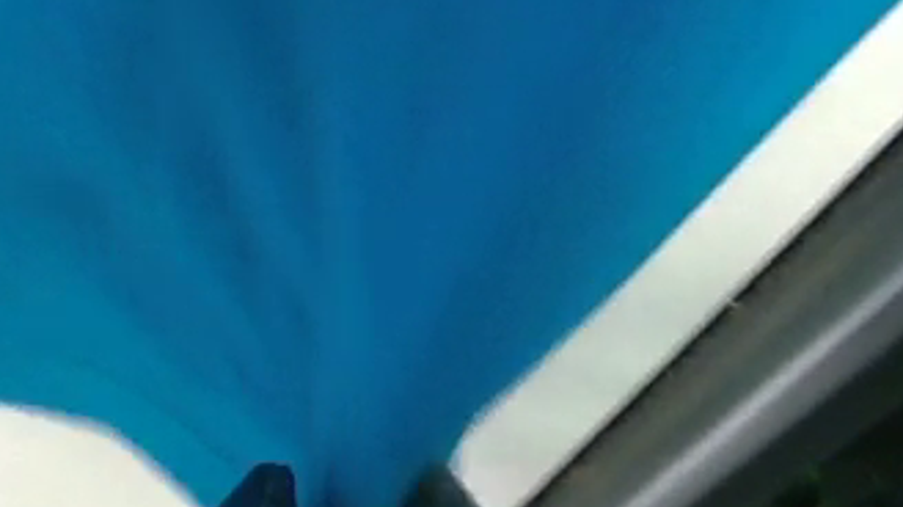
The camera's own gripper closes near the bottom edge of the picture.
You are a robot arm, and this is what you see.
What's the remaining forward stroke to the cloth near x=141, y=103, in centimeters?
Answer:
approx. 3.6 centimeters
Does the cloth near x=141, y=103 appear on the right-hand side relative to the gripper? (Y/N)
Answer:
N
